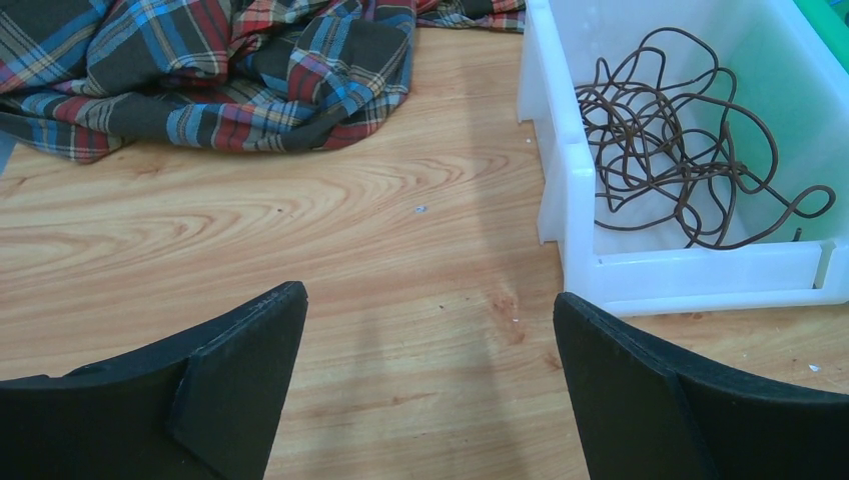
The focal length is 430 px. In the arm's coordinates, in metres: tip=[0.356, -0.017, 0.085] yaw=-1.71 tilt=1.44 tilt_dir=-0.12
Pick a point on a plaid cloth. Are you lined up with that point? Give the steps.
Plaid cloth: pixel (234, 75)
Spot straight below the gripper: (447, 361)
Gap right in the image ≈ -0.148 m
Gap up in the image ≈ 0.196 m
Image right, in the arm's axes = (cos(yaw), sin(yaw)) = (cos(-1.71), sin(-1.71)) = (-0.139, -0.990)
Image up, in the arm's axes = (-sin(yaw), cos(yaw)) = (0.990, -0.139)
Move = gap right × image right + gap up × image up = -0.148 × (-0.139, -0.990) + 0.196 × (0.990, -0.139) = (0.215, 0.119) m
Goal = tip + move = (0.356, -0.017) + (0.215, 0.119) = (0.571, 0.102) m
Distance to move = √(0.215² + 0.119²) = 0.246 m
Lined up (within 0.02 m)? 0.246 ≥ 0.02, so no
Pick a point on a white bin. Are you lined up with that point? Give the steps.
White bin: pixel (641, 275)
Spot straight below the gripper: (447, 361)
Gap right in the image ≈ 0.084 m
Gap up in the image ≈ 0.021 m
Image right, in the arm's axes = (cos(yaw), sin(yaw)) = (cos(-1.71), sin(-1.71)) = (-0.139, -0.990)
Image up, in the arm's axes = (-sin(yaw), cos(yaw)) = (0.990, -0.139)
Move = gap right × image right + gap up × image up = 0.084 × (-0.139, -0.990) + 0.021 × (0.990, -0.139) = (0.009, -0.086) m
Goal = tip + move = (0.356, -0.017) + (0.009, -0.086) = (0.365, -0.103) m
Distance to move = √(0.009² + (-0.086)²) = 0.086 m
Lined up (within 0.02 m)? 0.086 ≥ 0.02, so no
